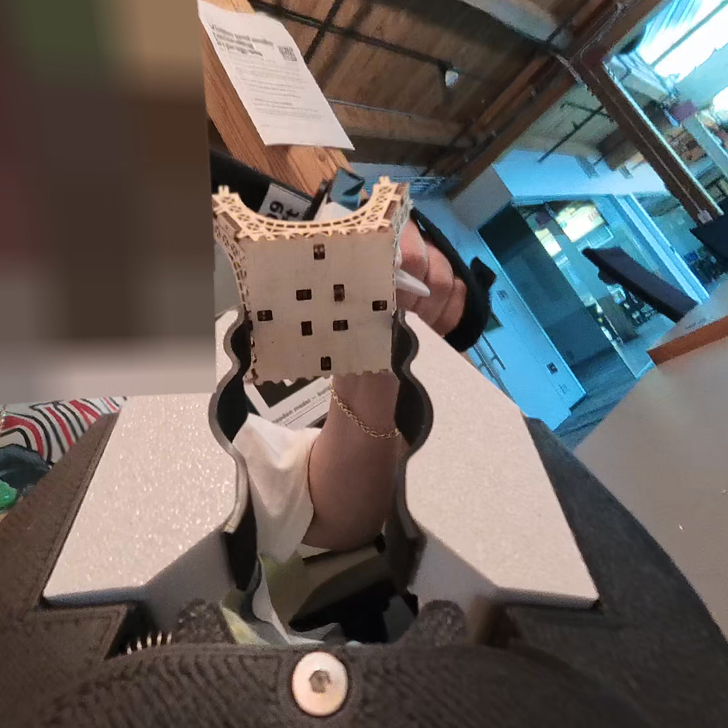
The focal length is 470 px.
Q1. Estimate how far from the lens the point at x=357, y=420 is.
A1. About 367 millimetres

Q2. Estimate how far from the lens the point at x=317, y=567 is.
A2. About 566 millimetres

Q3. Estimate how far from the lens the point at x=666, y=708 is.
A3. About 56 millimetres

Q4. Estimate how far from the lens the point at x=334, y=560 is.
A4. About 547 millimetres

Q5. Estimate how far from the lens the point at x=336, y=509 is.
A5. About 432 millimetres

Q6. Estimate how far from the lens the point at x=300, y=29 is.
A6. About 3121 millimetres

